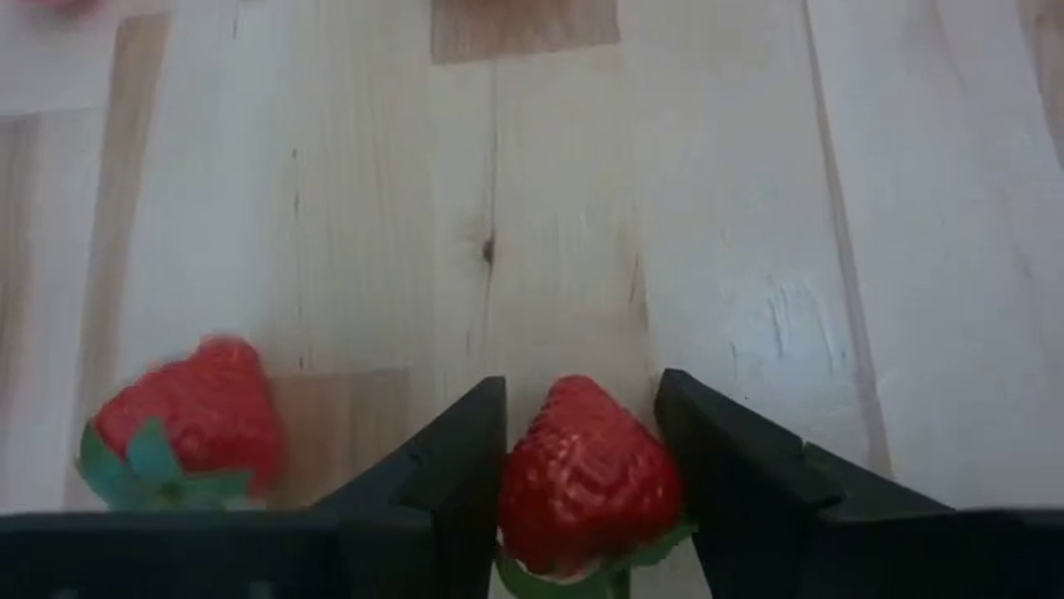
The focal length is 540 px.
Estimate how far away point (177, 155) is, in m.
0.12
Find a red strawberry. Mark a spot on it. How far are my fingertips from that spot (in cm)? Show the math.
Where the fingertips would meet: pixel (587, 394), depth ≈ 10.9 cm
Red strawberry: pixel (586, 475), depth ≈ 8.2 cm
Ahead = object depth - fingertip depth = 8.2 - 10.9 = -2.7 cm
Right of the fingertips ≈ -0.3 cm
Down from the fingertips ≈ 0.8 cm
Distance = sqrt(ahead^2 + right^2 + down^2) = sqrt((-2.7)^2 + (-0.3)^2 + 0.8^2) = 2.8 cm
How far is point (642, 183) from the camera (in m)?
0.11
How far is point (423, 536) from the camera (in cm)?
5.2
